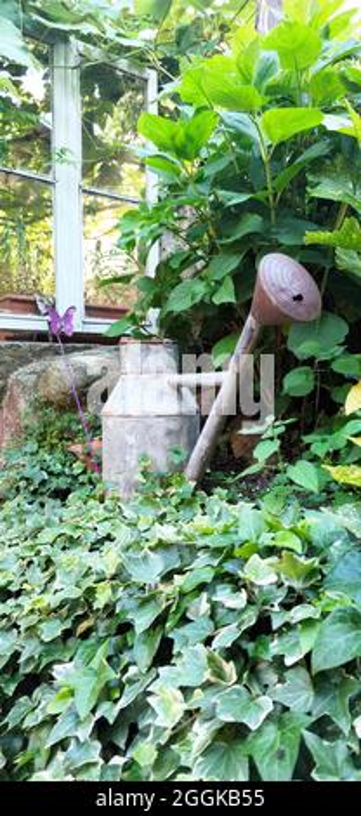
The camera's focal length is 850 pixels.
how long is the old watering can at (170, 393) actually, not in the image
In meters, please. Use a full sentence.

Along its longest axis, the old watering can at (170, 393) measures 0.52m.

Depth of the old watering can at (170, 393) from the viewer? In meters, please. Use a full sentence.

From the viewpoint of this photo, the old watering can at (170, 393) is 1.54m away.

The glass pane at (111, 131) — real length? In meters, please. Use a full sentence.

The estimate for the length of the glass pane at (111, 131) is 0.36m.

